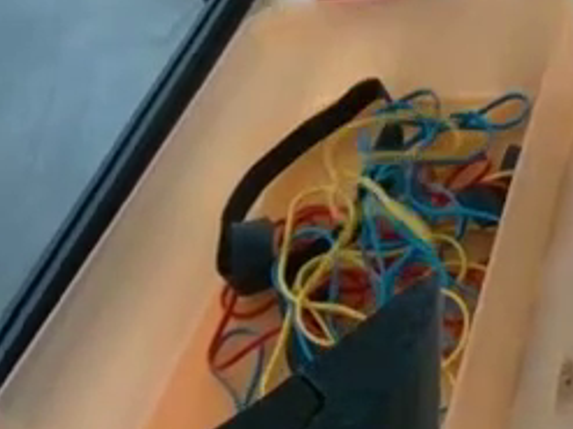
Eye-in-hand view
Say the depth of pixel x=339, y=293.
That's 34.0 cm.
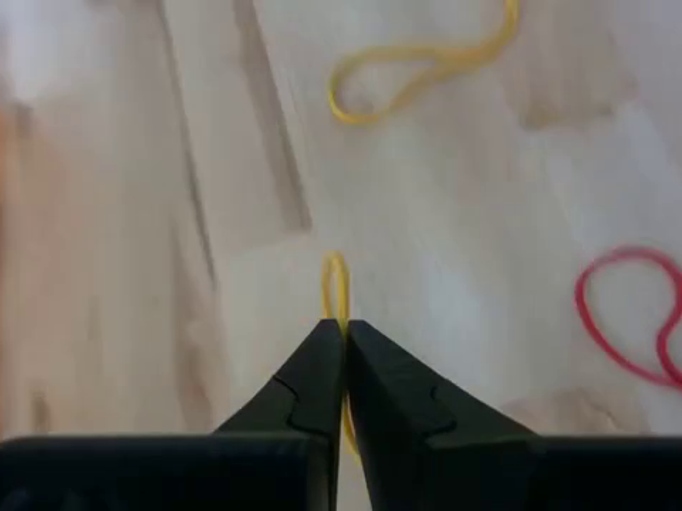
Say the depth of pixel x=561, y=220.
That's 17.2 cm.
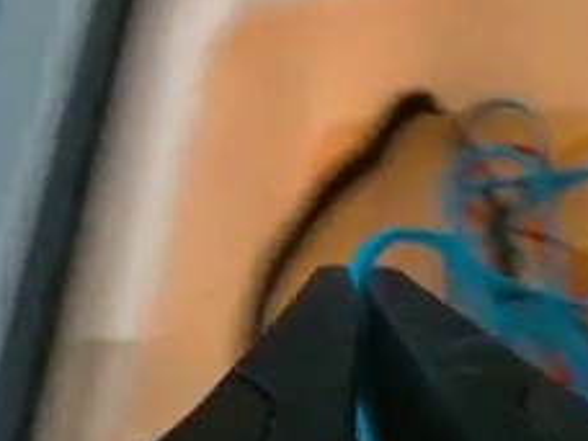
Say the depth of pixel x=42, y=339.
That's 32.5 cm.
